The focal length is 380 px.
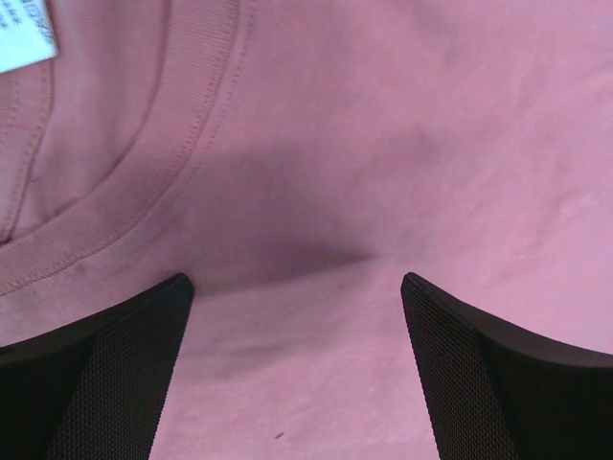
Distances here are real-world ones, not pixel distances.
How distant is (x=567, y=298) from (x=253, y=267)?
178mm

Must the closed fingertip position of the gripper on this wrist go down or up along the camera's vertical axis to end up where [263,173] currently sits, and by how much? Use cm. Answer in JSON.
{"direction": "up", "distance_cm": 4.1}

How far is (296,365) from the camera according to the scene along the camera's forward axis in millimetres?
185

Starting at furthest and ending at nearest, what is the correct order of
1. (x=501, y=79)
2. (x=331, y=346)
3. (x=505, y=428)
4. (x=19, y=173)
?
1. (x=331, y=346)
2. (x=501, y=79)
3. (x=19, y=173)
4. (x=505, y=428)

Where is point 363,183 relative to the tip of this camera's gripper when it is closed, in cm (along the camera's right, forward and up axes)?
(2.8, 0.2, 3.9)

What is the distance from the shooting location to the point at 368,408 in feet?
0.692

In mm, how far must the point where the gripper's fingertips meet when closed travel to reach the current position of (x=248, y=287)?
22

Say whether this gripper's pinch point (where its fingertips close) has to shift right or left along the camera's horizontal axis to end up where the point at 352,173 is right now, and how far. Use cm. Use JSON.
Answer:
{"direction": "right", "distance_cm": 2.4}

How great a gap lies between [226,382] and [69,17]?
0.155 meters

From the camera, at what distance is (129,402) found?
0.101m

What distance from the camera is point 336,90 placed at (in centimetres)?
13.3

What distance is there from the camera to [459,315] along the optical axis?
9.7cm

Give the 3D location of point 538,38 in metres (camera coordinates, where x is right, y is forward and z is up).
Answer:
(0.088, 0.141, 0.075)

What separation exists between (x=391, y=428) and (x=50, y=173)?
21.7 cm

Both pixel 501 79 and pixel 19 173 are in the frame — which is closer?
pixel 19 173

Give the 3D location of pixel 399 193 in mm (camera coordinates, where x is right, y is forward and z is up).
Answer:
(38, 156, 17)

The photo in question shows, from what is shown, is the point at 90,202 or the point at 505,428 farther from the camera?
the point at 90,202

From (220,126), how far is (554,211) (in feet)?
0.522

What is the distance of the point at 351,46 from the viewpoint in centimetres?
12.8

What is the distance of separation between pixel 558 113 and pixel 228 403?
201 millimetres

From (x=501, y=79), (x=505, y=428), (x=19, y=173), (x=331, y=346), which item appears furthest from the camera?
(x=331, y=346)

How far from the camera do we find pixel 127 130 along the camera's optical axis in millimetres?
124

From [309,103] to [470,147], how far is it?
7.1 cm

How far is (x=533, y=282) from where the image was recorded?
19.7cm

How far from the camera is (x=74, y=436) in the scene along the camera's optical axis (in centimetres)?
7.8

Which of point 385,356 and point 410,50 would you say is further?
point 385,356

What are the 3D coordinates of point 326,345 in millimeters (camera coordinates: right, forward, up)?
(8, 184, -54)
